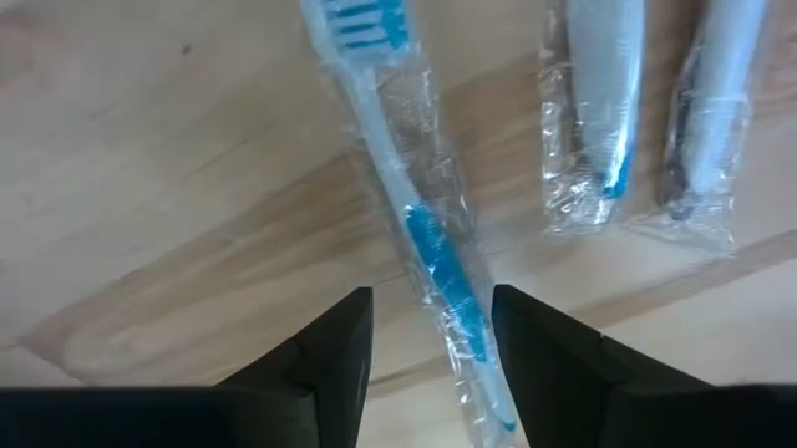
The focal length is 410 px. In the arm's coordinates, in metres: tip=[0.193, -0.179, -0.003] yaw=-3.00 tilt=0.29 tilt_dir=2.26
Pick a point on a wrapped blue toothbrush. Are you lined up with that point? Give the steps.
Wrapped blue toothbrush: pixel (421, 213)
Where the gripper would land: (437, 295)
Error right in the image ≈ -0.004 m
Error up in the image ≈ 0.026 m
Image right, in the arm's axes = (cos(yaw), sin(yaw)) = (cos(-3.00), sin(-3.00)) = (-0.990, -0.141)
Image up, in the arm's axes = (-sin(yaw), cos(yaw)) = (0.141, -0.990)
Move = error right × image right + error up × image up = -0.004 × (-0.990, -0.141) + 0.026 × (0.141, -0.990) = (0.008, -0.025) m
Target = tip + move = (0.193, -0.179) + (0.008, -0.025) = (0.201, -0.204) m
Distance to move = √(0.008² + (-0.025)²) = 0.026 m
Lined up (within 0.02 m)? 0.026 ≥ 0.02, so no
